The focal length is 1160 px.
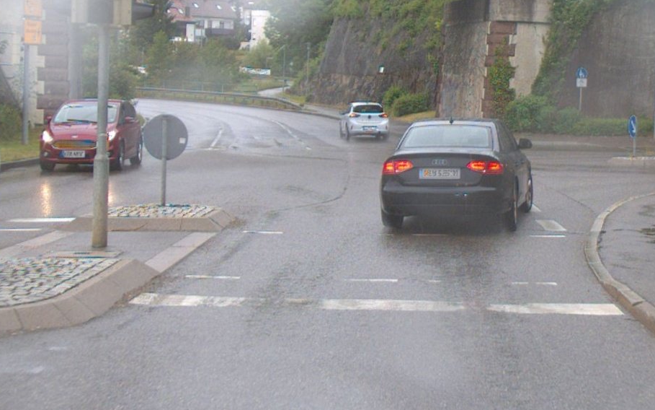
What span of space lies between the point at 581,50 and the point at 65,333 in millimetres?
40366

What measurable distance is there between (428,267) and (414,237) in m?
2.68

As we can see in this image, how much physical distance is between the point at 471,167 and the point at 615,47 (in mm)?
33287

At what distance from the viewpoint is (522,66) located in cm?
4743

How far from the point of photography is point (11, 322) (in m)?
8.36

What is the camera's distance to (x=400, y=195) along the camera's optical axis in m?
14.1

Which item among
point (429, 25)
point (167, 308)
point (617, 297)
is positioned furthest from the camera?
point (429, 25)

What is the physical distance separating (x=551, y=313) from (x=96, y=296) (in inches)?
134

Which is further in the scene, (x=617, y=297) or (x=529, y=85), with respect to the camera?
(x=529, y=85)

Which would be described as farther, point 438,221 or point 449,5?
point 449,5

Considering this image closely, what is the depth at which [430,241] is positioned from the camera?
1403 cm

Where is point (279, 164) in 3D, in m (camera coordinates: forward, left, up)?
(30.55, 1.22, 1.00)

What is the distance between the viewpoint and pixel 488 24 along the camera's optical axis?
158 feet

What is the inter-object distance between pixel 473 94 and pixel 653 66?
27.8ft

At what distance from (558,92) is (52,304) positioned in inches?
1585

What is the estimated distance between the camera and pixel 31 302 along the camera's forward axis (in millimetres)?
8475

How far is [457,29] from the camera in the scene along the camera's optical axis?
53.1 metres

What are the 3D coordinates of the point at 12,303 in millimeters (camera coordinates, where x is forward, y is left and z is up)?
(8443, 2182, -642)

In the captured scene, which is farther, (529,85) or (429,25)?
(429,25)

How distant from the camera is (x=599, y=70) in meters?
45.7

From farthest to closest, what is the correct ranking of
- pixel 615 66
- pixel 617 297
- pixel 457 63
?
1. pixel 457 63
2. pixel 615 66
3. pixel 617 297

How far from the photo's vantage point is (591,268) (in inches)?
449

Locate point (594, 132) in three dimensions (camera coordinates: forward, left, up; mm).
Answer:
(43174, -10044, 2578)
